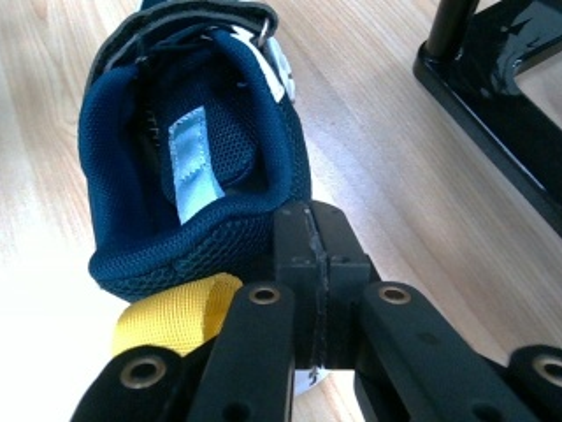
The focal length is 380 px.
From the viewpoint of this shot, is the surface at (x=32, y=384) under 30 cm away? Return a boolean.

True

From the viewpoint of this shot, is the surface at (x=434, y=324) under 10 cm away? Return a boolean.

True

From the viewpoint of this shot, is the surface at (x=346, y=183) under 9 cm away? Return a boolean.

False

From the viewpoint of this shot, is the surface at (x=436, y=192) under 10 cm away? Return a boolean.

False

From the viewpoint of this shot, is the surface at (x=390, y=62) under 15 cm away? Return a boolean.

False

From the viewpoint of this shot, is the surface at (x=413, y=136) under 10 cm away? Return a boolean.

False

